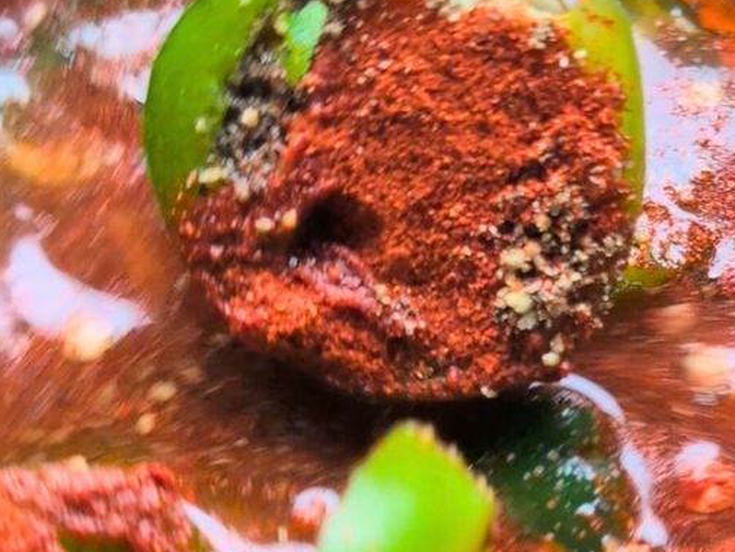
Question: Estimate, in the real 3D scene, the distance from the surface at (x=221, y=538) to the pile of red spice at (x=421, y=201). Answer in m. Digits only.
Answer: 0.024

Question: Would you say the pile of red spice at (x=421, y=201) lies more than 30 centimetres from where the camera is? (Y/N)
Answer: N

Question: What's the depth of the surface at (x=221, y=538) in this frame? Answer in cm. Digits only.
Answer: 14.5

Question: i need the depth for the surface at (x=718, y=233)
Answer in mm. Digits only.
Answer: 151

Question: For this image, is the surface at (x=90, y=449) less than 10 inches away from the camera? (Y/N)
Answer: Y

